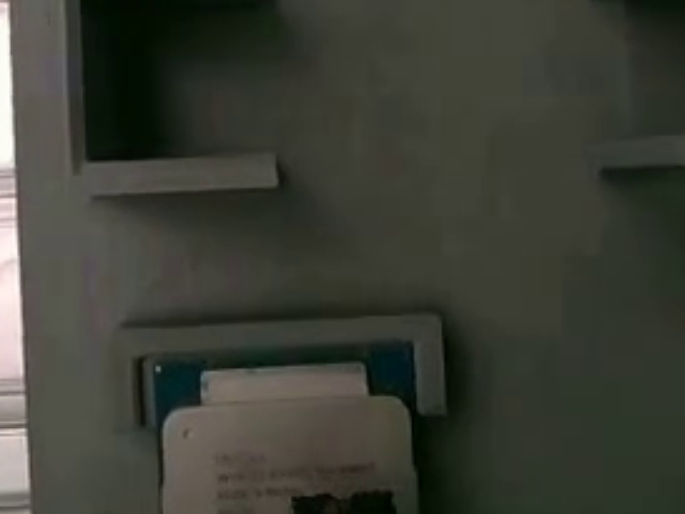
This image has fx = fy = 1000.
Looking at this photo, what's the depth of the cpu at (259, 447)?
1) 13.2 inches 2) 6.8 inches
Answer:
2) 6.8 inches
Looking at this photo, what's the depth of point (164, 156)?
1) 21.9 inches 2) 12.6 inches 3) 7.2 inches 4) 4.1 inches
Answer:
3) 7.2 inches
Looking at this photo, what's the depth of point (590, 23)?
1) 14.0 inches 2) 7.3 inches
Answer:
2) 7.3 inches
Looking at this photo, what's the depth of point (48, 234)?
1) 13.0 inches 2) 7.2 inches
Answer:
2) 7.2 inches
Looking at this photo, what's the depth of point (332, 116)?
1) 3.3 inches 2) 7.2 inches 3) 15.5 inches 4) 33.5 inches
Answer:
2) 7.2 inches
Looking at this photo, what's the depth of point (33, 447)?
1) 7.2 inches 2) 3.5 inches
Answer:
1) 7.2 inches
